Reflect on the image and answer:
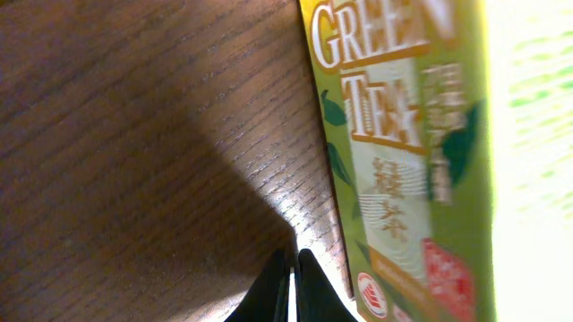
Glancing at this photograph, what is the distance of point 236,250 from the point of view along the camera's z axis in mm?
91

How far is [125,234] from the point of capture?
0.255 feet

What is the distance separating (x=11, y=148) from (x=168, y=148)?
0.034 m

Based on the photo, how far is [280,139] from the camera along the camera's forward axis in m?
0.089

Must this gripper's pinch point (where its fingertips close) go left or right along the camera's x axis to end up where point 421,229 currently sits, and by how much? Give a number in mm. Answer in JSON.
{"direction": "right", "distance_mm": 29}

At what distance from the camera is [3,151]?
65mm

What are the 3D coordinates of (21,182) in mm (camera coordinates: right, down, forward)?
(-62, 5, 67)

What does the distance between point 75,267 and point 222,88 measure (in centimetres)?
6.1

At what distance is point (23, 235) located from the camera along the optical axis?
69 millimetres

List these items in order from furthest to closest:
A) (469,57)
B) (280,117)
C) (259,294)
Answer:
(280,117) → (259,294) → (469,57)

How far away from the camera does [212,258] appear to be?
0.289ft

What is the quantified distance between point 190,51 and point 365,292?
0.090 meters

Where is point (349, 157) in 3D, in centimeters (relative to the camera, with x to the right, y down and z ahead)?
(1.6, -0.1, 7.6)

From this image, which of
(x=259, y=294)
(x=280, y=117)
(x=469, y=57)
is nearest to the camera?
(x=469, y=57)

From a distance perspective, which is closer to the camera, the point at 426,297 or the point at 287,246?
the point at 426,297

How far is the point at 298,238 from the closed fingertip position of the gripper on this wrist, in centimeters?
0.9

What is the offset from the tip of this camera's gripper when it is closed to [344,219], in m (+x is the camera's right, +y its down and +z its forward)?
(0.018, -0.016, -0.005)

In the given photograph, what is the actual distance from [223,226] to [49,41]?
0.063m

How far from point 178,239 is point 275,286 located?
3.2 cm

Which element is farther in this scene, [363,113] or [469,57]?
[363,113]

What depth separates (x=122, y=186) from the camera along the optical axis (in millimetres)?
75

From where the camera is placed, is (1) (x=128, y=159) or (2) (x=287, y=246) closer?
(1) (x=128, y=159)

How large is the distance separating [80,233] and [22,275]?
1.6cm

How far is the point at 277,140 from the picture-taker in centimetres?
8.9

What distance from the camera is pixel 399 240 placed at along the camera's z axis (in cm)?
6.8

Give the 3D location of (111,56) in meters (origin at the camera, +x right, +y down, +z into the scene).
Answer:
(-0.043, -0.026, 0.071)
